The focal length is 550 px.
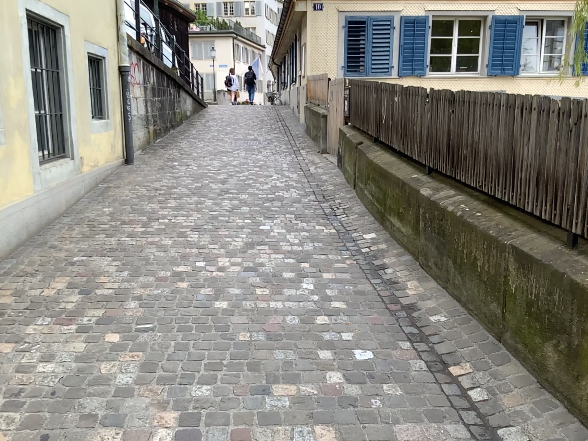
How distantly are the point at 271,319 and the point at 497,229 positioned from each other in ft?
4.40

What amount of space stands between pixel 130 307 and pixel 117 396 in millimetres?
930

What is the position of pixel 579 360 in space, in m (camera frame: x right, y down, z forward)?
(1.16, 0.57, 2.22)

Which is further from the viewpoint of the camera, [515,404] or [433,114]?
[433,114]

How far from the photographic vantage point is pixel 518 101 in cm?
282

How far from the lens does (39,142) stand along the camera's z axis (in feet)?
15.1

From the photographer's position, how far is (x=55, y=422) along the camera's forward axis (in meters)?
2.19

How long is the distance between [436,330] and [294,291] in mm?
957

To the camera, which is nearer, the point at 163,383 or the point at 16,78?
the point at 163,383

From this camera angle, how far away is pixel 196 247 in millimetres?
4402

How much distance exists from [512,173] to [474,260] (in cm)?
55

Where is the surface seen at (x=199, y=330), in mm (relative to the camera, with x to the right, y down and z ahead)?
(-518, 601, 3000)

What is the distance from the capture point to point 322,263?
4138 millimetres

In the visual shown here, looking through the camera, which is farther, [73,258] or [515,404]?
[73,258]

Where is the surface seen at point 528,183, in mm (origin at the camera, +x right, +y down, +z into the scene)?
(1210, -190, 2813)

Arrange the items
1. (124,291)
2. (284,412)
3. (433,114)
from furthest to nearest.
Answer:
1. (433,114)
2. (124,291)
3. (284,412)

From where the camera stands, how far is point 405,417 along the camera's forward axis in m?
2.32

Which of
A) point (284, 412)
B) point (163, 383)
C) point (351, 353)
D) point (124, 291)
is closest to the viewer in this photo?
point (284, 412)

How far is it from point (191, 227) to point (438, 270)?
2303mm

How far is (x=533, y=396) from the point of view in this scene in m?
2.42

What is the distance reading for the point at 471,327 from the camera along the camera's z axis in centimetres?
307

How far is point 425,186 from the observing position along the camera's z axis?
13.0 ft

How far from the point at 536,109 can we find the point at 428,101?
1.54 m
